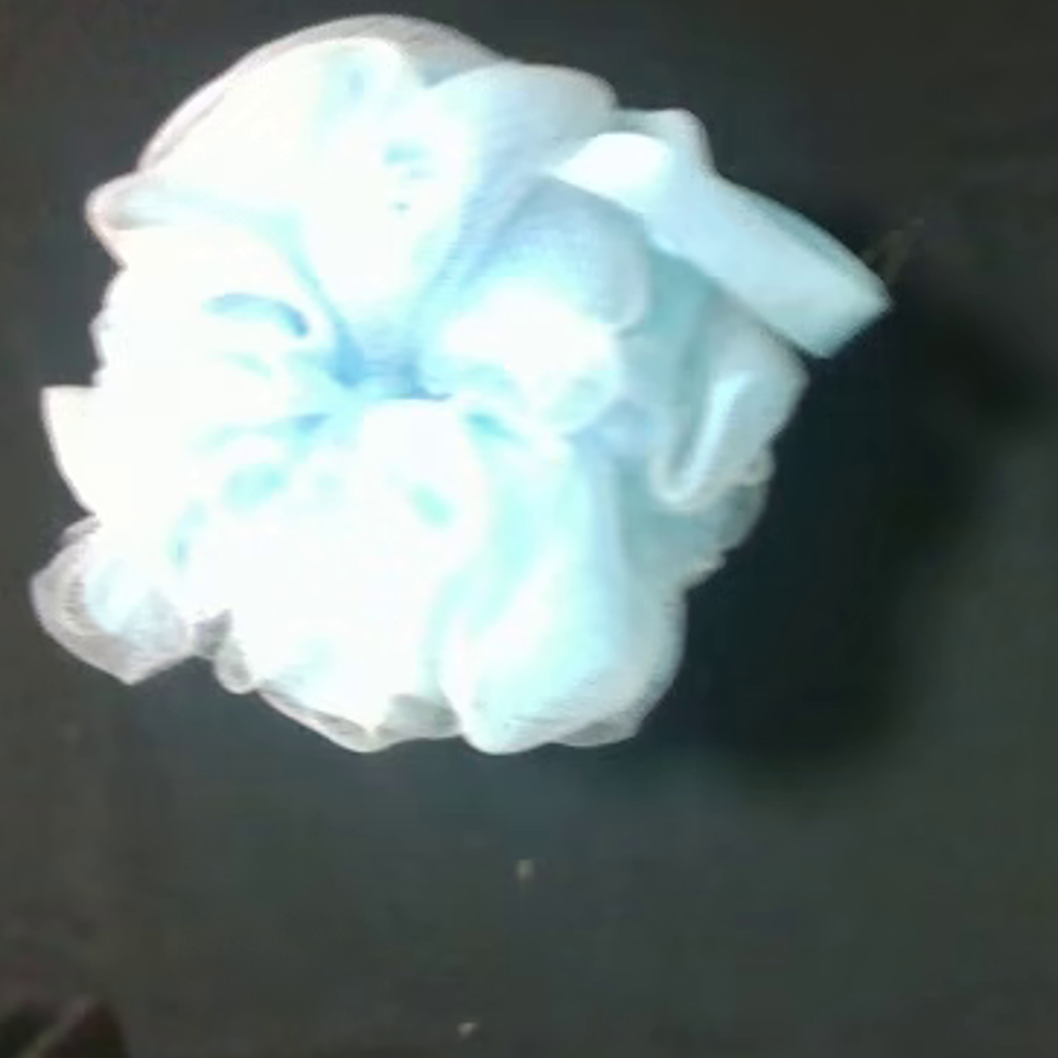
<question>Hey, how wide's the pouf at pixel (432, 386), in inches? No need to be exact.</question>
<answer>~5 in</answer>
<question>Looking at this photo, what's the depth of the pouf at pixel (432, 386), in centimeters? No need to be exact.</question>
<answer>~32 cm</answer>
